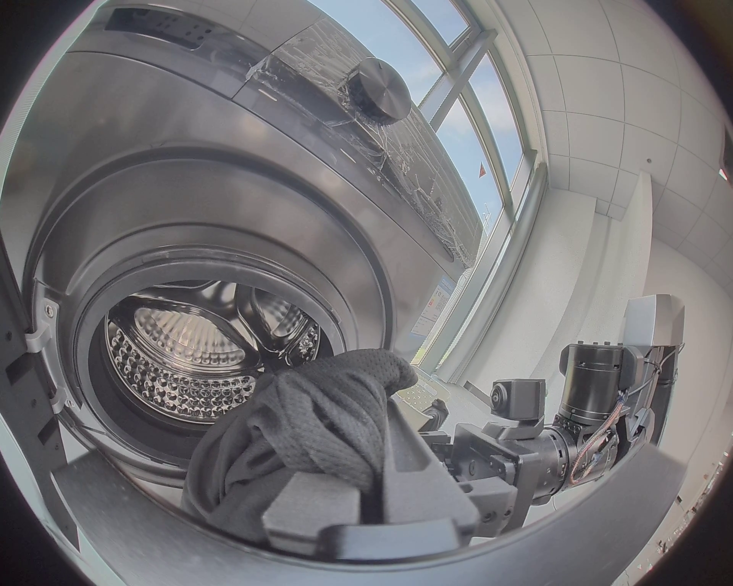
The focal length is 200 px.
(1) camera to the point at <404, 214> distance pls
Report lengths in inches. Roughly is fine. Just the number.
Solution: 8
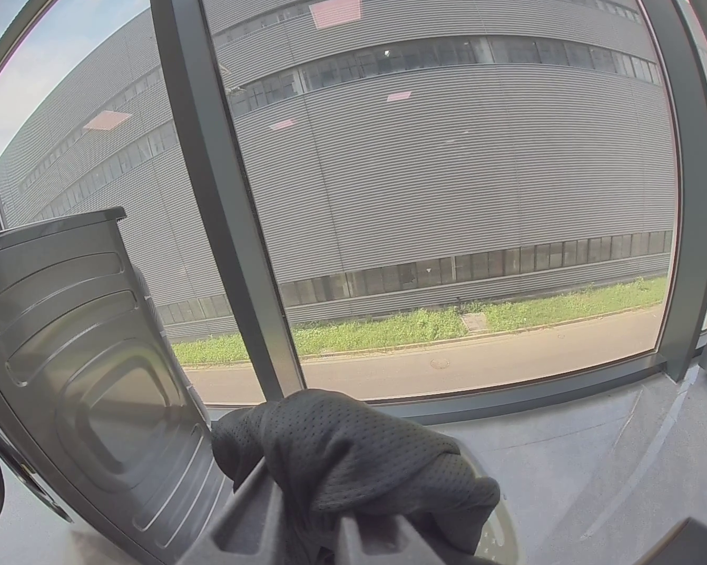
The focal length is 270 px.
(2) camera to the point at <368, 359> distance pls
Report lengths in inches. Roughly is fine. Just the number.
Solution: 35
